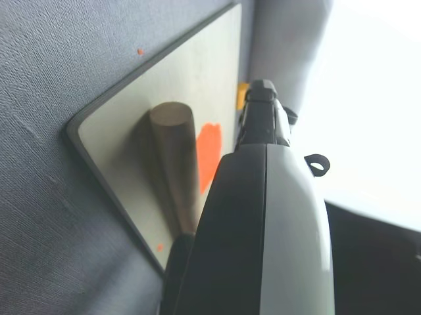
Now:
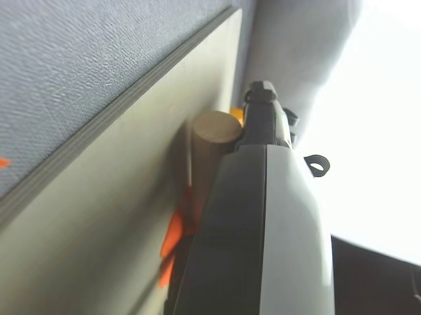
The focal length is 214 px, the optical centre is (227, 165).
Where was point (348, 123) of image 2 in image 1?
[337, 94]
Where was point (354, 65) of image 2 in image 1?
[335, 44]
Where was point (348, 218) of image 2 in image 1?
[349, 186]
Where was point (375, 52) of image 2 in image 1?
[351, 32]
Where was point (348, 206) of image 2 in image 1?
[347, 173]
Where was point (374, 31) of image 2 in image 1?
[347, 16]
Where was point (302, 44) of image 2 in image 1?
[293, 30]
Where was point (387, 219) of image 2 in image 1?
[383, 185]
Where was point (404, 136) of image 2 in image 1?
[385, 103]
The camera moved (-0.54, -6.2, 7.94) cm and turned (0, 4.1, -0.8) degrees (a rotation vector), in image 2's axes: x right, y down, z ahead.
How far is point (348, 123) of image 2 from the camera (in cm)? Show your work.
Match in image 1: (337, 94)
Lens distortion: small
With the camera's turn undone = (337, 94) rotated by (0, -4.1, 0.8) degrees = (319, 98)
Shift in x = 319 − 348 = -29 px
Pixels from centre = 319 − 227 = 92 px
Depth = (focal length × move right − pixels from centre × move ahead) / shift = (214 × (-0.54) − 92 × 7.94) / (-29) = (-115.56 − 730.48) / (-29) = -846.04 / (-29) = 29.2 cm
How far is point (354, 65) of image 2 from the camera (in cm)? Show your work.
Match in image 1: (335, 44)
Lens distortion: small
With the camera's turn undone = (335, 44) rotated by (0, -4.1, 0.8) degrees = (318, 49)
Shift in x = 318 − 354 = -36 px
Pixels from centre = 318 − 227 = 91 px
Depth = (focal length × move right − pixels from centre × move ahead) / shift = (214 × (-0.54) − 91 × 7.94) / (-36) = (-115.56 − 722.54) / (-36) = -838.1 / (-36) = 23.3 cm
